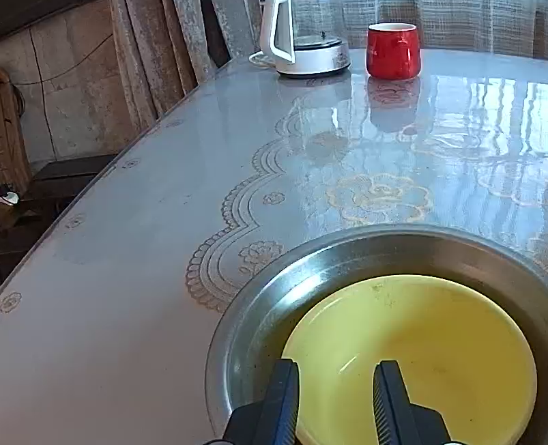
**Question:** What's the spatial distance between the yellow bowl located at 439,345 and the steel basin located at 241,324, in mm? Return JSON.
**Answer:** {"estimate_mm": 106}

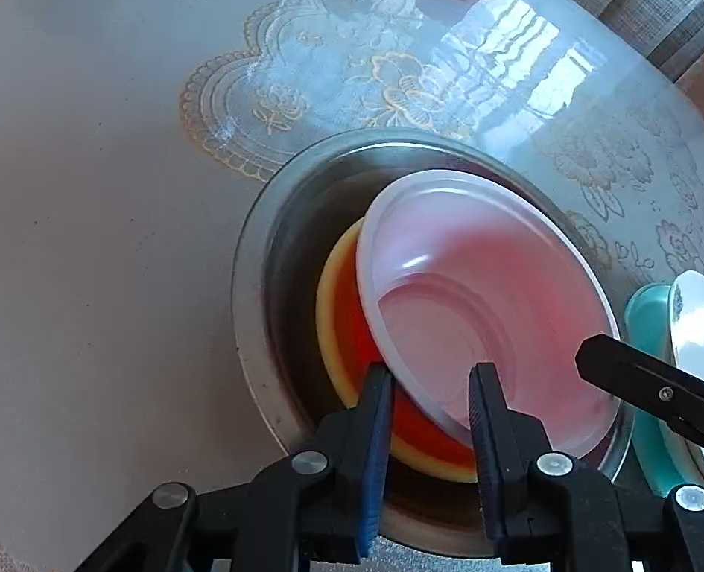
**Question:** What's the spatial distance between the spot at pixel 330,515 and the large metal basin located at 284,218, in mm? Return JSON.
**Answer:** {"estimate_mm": 102}

